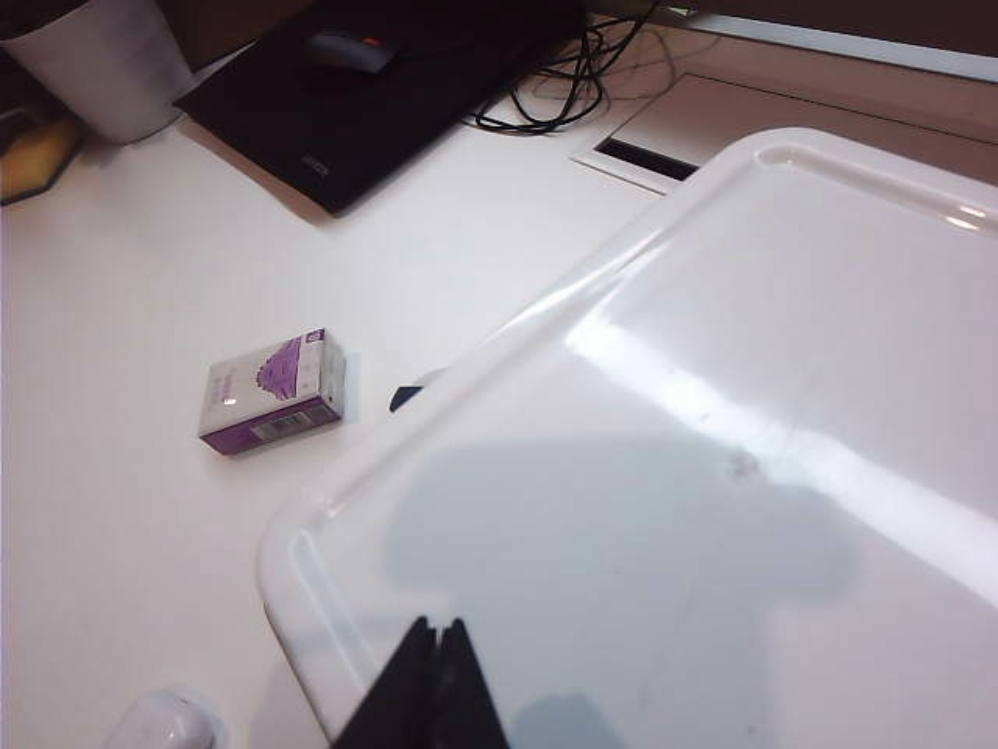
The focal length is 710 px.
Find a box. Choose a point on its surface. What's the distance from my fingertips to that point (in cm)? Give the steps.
Where the fingertips would meet: pixel (441, 648), depth ≈ 9.6 cm
Box: pixel (278, 390), depth ≈ 38.6 cm
Forward = object depth − fingertip depth = 38.6 − 9.6 = 29.0 cm
Right of the fingertips ≈ -11.6 cm
Down from the fingertips ≈ -2.7 cm
Distance = √(forward² + right² + down²) = √(29.0² + (-11.6)² + (-2.7)²) = 31.4 cm
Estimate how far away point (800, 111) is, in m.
0.44
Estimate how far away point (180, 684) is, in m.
0.32
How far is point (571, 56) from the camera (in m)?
0.57
